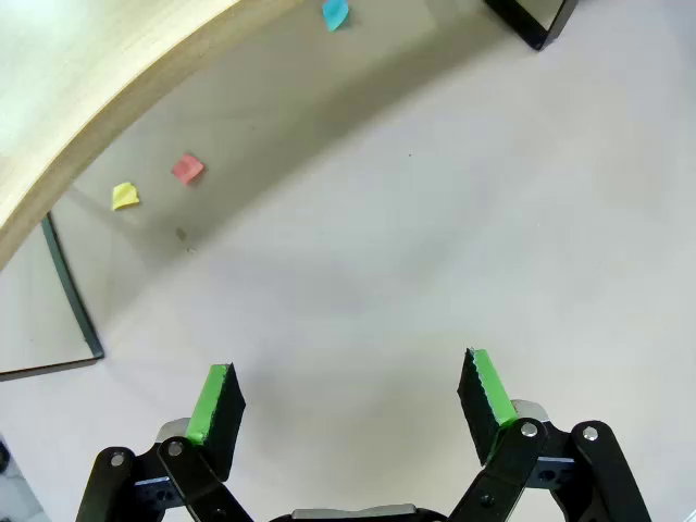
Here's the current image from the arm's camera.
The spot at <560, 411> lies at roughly 0.217 metres from the camera.
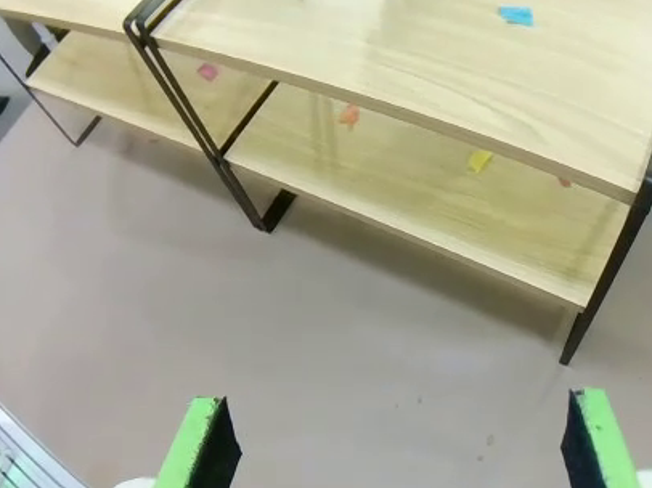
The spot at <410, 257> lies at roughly 0.684 metres from the camera.
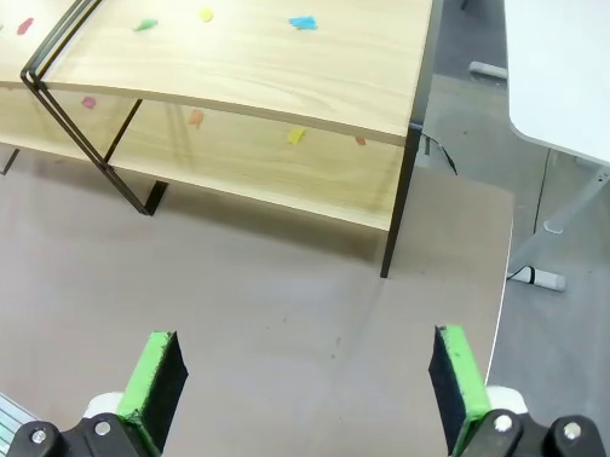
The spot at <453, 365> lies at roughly 0.110 metres from the camera.
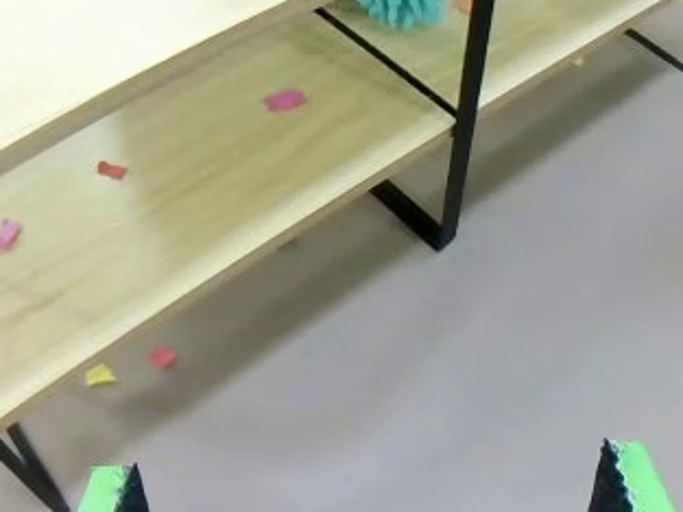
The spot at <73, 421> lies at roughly 0.618 metres from the camera.
